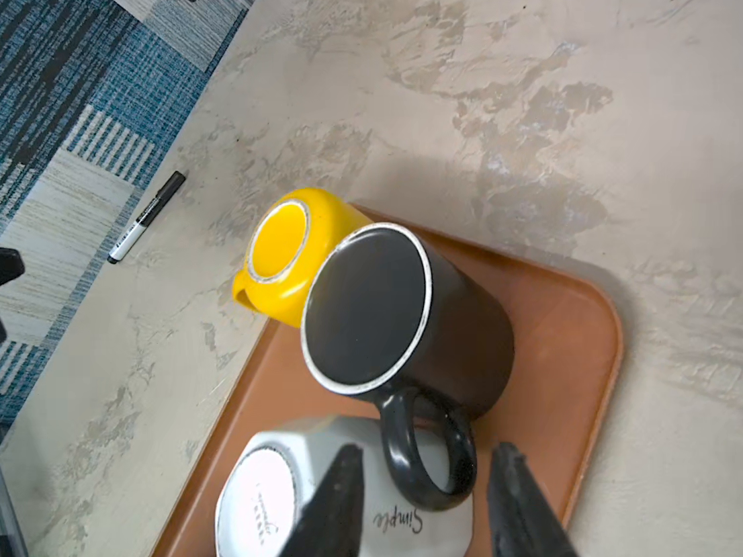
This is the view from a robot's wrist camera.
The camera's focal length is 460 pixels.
If someone viewed this photo upside down, would the black mug at x=404, y=331 look higher than the yellow mug at x=310, y=219 to them?
(1) yes
(2) no
=> 1
If someone viewed this photo upside down, would the black mug at x=404, y=331 look higher than the yellow mug at x=310, y=219 to them?
(1) no
(2) yes
=> 2
